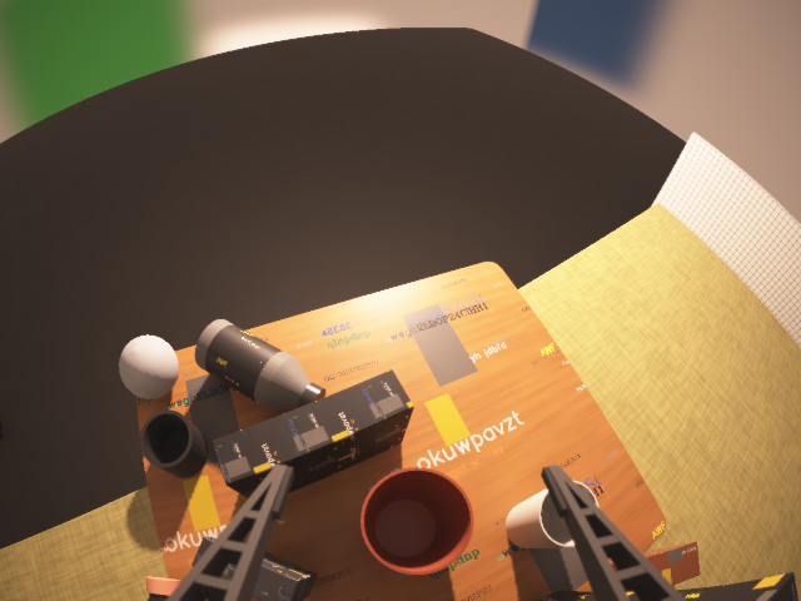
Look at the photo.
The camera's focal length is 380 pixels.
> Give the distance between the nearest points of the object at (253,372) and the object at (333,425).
1.8 centimetres
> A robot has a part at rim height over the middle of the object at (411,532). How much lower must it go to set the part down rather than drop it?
8.1 centimetres
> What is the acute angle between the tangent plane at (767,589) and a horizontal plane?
89 deg
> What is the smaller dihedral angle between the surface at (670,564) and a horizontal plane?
0 deg
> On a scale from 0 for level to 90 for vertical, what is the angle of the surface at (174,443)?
0 deg
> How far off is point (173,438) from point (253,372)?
12.2 centimetres
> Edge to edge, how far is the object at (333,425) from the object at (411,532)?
3.5 centimetres
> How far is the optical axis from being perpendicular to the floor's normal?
52 deg
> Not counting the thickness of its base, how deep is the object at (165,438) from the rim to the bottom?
4.1 centimetres
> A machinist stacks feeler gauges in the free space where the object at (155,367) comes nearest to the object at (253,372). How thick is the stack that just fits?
2.3 centimetres
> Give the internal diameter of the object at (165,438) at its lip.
4.9 centimetres
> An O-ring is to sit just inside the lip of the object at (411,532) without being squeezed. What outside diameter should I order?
7.6 centimetres
